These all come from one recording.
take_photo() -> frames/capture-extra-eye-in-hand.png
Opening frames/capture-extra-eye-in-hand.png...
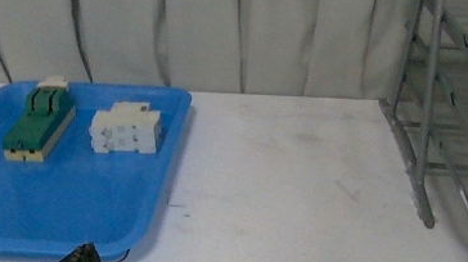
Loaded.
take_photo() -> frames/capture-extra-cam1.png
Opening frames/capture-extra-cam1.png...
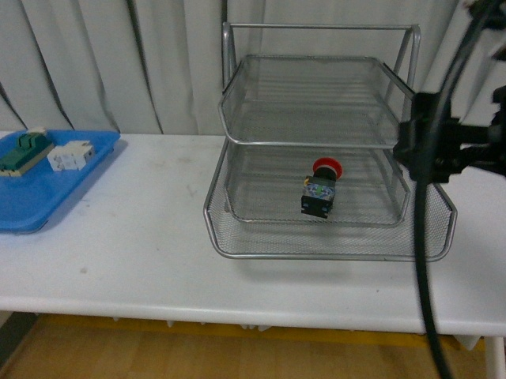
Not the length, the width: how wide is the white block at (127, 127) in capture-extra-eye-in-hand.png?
About 0.081 m
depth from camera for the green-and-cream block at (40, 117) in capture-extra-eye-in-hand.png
About 0.625 m
